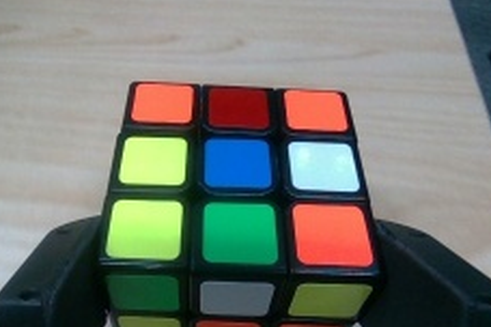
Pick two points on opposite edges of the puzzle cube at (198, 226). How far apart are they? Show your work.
Actual size ≈ 4.9 cm
Endpoints: (102, 226), (373, 226)
Size in pixels = 373 − 102 = 271 px
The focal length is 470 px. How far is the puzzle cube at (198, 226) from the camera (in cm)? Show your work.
Distance = focal length × actual size ÷ size in pixels = 470 × 4.9 ÷ 271 = 8.5 cm
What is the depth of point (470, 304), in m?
0.066
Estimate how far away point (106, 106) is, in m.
0.205
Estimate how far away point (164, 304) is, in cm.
8.8
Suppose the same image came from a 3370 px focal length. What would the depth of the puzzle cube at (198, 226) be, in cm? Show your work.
Distance = focal length × actual size ÷ size in pixels = 3370 × 4.9 ÷ 271 = 60.9 cm
